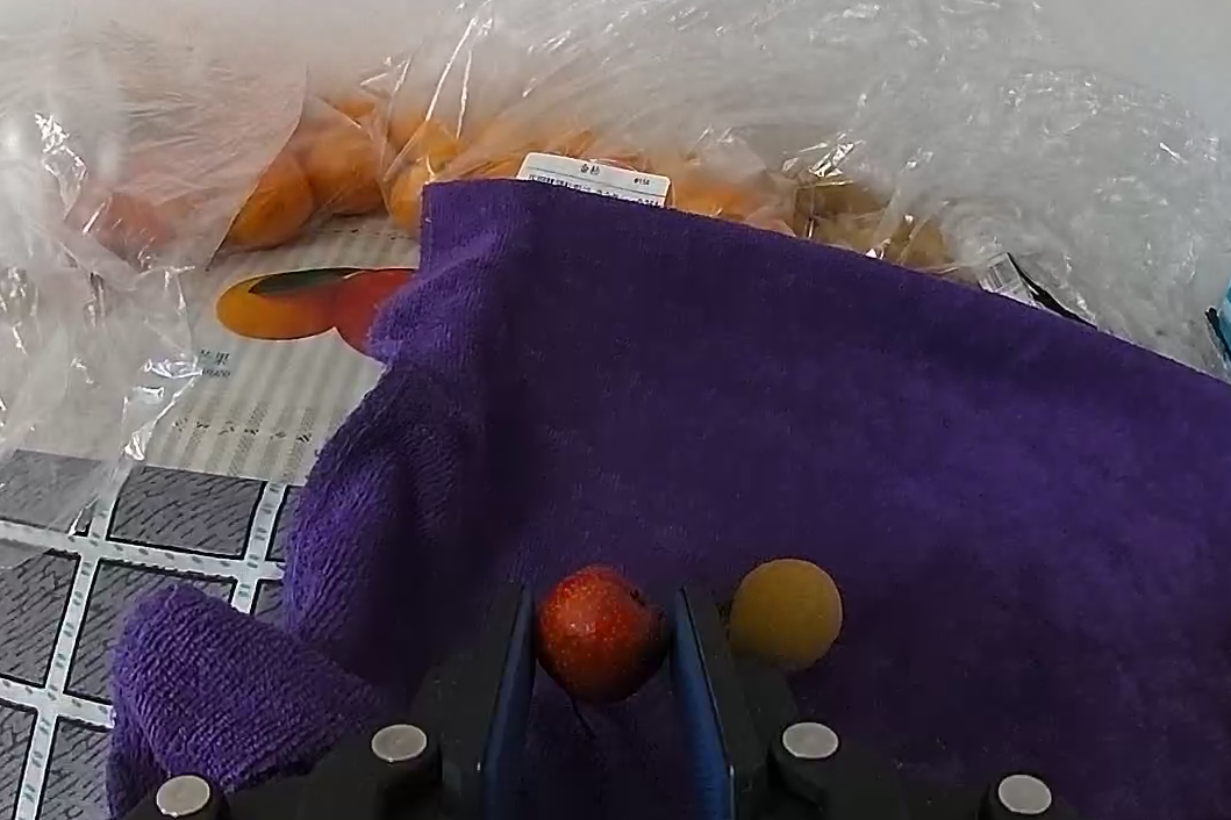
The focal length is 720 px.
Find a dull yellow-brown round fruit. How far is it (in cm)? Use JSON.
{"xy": [788, 611], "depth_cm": 13.8}
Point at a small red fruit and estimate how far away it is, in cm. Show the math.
Position in the image: (601, 637)
Opposite edges: (552, 590), (643, 681)
Span in the image = sqrt((643 - 552)**2 + (681 - 590)**2) = 129 px
Real span ~ 2.0 cm
Depth = focal length * real span / span in the image = 720 * 2.0 / 129 = 11.2 cm
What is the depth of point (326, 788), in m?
0.068
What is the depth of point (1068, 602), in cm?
17.0
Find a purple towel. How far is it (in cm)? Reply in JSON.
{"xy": [1047, 522], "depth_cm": 19.3}
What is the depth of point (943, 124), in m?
0.281
